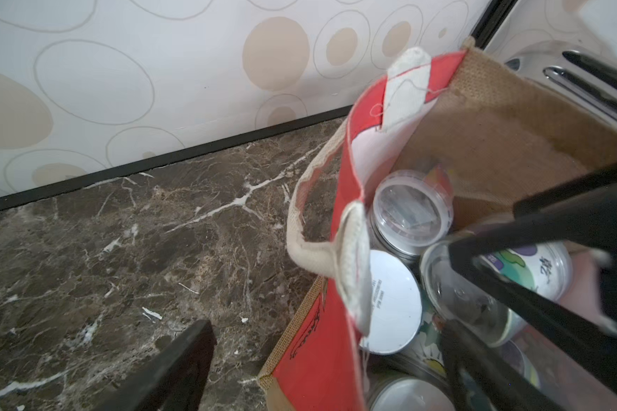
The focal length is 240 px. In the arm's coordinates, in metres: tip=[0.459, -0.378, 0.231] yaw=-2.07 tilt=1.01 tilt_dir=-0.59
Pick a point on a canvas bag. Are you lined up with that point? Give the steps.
Canvas bag: at (452, 108)
Spot straight below the gripper: (300, 344)
Offset right in the image: about 0.099 m
Offset up in the image: about 0.145 m
Image right, in the arm's axes = (cos(yaw), sin(yaw)) = (cos(-2.07), sin(-2.07)) = (-0.479, -0.878)
Image up, in the arm's axes = (-sin(yaw), cos(yaw)) = (0.878, -0.479)
Move = offset right * image right + offset up * image up = 0.099 * (-0.479, -0.878) + 0.145 * (0.878, -0.479) = (0.080, -0.156) m
Goal = tip + move = (0.459, -0.378) + (0.080, -0.156) = (0.539, -0.534) m
Length of the move = sqrt(0.080^2 + (-0.156)^2) = 0.175 m
Lined up (within 0.02 m)? 0.175 >= 0.02, so no
